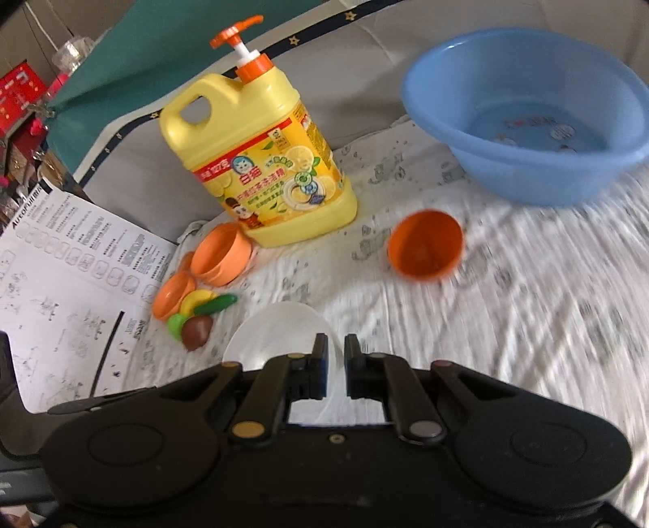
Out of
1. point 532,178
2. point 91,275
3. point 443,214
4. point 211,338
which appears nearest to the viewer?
point 532,178

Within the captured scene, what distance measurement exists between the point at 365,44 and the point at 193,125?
9.76 inches

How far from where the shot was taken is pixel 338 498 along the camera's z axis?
0.039 m

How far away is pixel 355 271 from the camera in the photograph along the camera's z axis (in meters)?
0.304

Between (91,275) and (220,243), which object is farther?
(91,275)

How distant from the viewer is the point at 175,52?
0.335 m

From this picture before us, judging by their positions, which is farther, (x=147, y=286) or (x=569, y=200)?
(x=147, y=286)

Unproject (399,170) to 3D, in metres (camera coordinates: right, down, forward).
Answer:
(0.079, -0.120, 0.350)

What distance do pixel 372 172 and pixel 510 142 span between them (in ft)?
0.589

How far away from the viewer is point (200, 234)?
522mm

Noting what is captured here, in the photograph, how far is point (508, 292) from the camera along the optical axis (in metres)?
0.216

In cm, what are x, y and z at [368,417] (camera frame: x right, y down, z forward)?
(2.6, 11.7, 21.5)

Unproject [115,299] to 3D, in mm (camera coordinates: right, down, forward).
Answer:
(-448, 62, 494)

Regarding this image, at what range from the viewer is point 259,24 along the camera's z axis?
30.2 centimetres

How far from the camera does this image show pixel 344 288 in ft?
0.979

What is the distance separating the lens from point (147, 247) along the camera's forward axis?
0.602m

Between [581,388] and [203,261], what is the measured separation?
1.551 feet

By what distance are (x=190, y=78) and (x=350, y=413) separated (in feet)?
1.714

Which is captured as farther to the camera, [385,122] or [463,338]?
[385,122]

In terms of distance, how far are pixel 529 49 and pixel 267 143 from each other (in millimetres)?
346

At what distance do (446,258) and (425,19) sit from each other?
309 millimetres

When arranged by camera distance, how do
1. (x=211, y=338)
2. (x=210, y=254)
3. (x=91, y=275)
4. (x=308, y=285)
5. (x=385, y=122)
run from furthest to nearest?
1. (x=91, y=275)
2. (x=210, y=254)
3. (x=385, y=122)
4. (x=211, y=338)
5. (x=308, y=285)

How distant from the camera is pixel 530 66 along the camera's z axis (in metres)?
0.260
